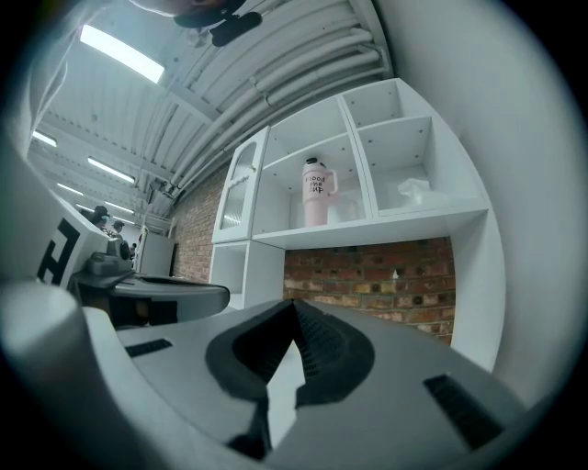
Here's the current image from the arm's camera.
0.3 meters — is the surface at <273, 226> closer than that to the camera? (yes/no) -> No
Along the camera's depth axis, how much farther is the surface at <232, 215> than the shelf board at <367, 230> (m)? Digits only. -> 0.261
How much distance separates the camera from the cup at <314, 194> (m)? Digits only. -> 0.422
